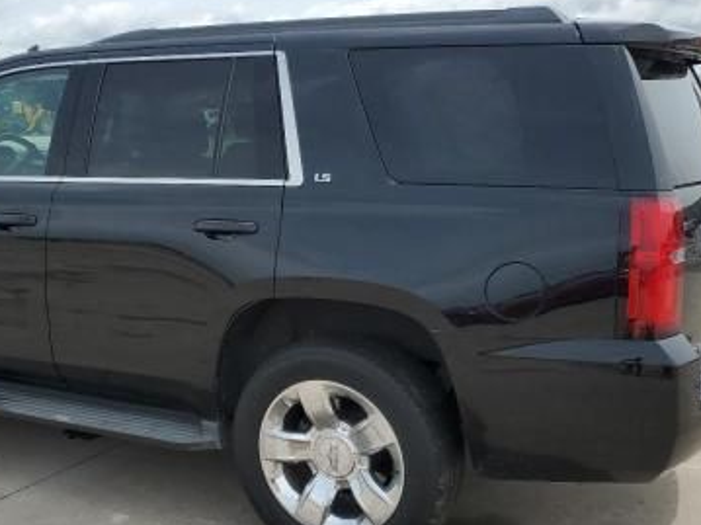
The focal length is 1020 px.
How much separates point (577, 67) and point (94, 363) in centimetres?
212

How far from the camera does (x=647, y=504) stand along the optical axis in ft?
13.9

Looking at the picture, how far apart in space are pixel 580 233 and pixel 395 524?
3.71 ft

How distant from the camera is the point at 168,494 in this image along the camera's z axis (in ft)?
13.8

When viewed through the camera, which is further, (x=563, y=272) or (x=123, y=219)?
(x=123, y=219)

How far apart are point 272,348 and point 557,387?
3.61 feet

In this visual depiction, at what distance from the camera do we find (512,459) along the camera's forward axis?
3317 mm

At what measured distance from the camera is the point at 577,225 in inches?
124

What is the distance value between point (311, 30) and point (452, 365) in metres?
1.38

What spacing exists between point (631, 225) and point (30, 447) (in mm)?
3039

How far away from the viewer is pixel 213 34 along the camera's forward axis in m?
4.03

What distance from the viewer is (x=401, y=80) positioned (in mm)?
3514

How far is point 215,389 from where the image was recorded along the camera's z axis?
3.78 metres

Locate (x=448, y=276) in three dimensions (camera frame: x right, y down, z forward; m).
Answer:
(0.31, 0.04, 3.27)

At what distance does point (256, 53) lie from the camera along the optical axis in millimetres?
3783

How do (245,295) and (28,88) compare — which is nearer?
(245,295)

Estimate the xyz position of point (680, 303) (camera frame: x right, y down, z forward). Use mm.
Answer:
(998, 126, 3211)

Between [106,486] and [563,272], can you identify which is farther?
[106,486]

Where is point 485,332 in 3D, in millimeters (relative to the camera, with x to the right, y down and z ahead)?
(418, 220, 3238)

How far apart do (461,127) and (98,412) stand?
1.80 meters

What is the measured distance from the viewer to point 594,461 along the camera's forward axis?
3.24m
